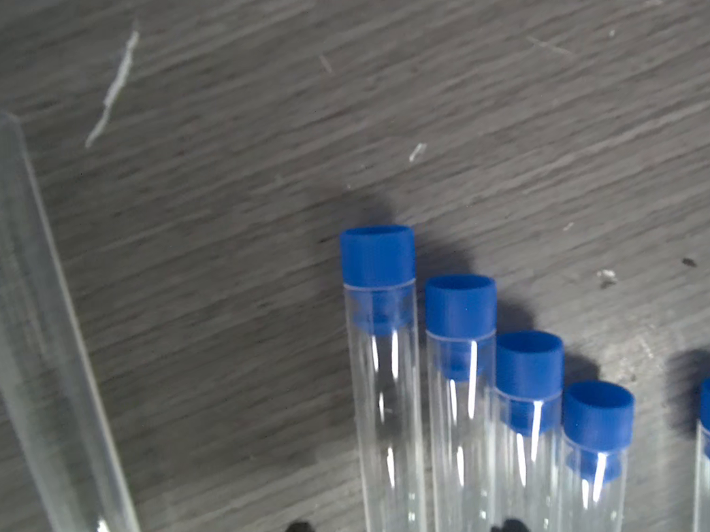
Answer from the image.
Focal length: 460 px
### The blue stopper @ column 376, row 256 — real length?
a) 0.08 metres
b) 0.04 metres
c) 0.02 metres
c

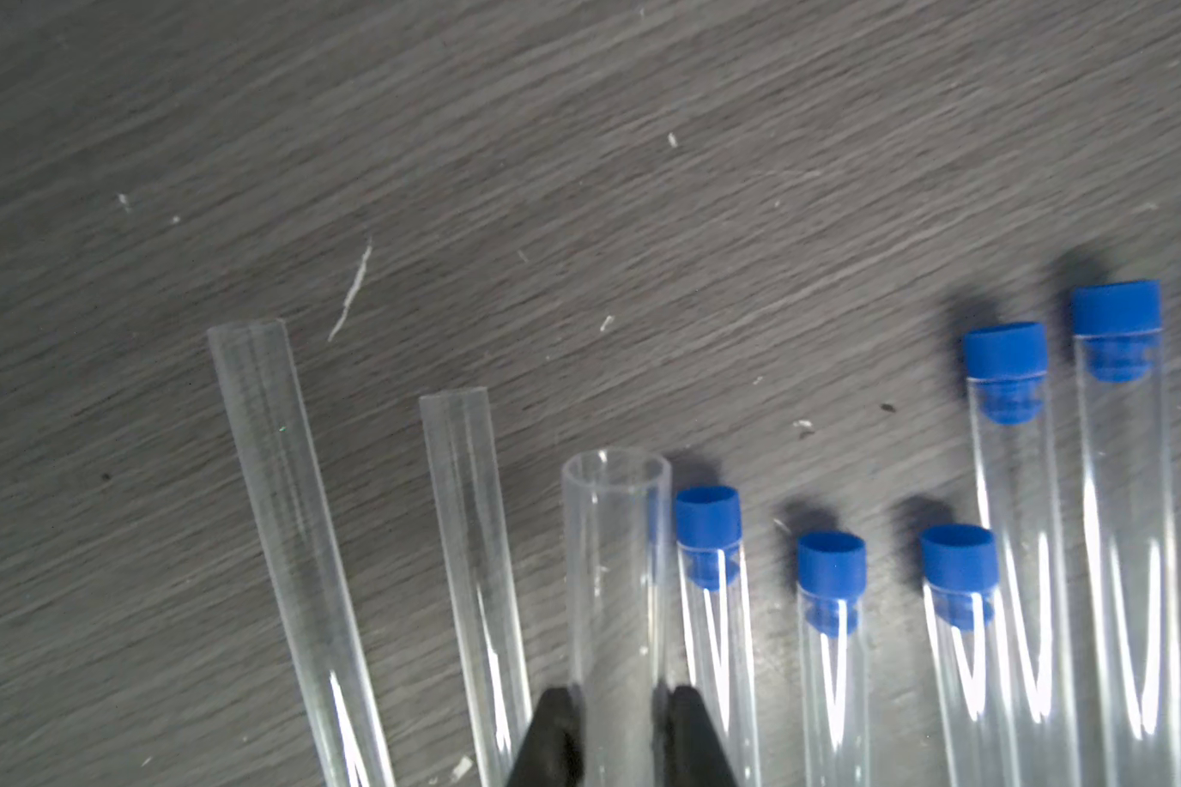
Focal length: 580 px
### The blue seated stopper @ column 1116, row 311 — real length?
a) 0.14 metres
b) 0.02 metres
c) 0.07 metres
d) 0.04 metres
b

